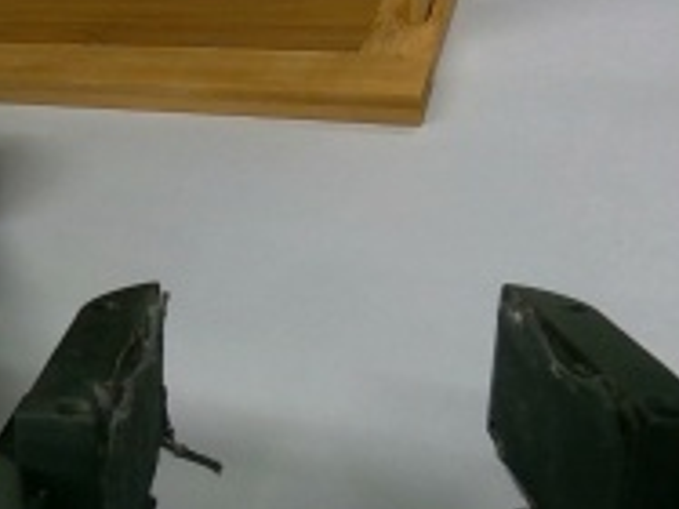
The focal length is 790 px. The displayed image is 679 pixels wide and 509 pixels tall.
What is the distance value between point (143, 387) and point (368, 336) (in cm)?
8.8

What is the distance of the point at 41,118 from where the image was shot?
0.236 metres

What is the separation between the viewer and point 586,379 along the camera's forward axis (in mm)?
79

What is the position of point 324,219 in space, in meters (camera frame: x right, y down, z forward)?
(-0.004, -0.008, 0.192)

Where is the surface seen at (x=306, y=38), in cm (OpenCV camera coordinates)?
(-1.1, -6.6, 24.5)

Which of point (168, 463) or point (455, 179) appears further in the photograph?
point (455, 179)

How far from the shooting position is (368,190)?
19.9 centimetres

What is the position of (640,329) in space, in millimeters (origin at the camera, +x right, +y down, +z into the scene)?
(59, 15, 162)

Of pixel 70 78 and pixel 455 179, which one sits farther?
pixel 70 78

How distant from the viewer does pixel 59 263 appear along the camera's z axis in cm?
18.9

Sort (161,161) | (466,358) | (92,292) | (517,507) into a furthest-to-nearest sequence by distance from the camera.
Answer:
1. (161,161)
2. (92,292)
3. (466,358)
4. (517,507)

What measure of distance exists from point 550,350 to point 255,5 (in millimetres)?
207

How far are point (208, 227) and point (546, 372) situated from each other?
0.121 metres

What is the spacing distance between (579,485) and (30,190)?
17.5 centimetres

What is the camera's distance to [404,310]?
0.557 ft

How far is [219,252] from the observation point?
0.614 feet

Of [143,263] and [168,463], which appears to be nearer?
[168,463]

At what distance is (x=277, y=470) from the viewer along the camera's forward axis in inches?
5.69

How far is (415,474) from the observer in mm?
142

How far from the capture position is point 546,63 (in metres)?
0.231

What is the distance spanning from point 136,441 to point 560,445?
44mm

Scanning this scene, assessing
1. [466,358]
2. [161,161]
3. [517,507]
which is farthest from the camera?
[161,161]

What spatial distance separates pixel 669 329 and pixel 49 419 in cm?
13.0
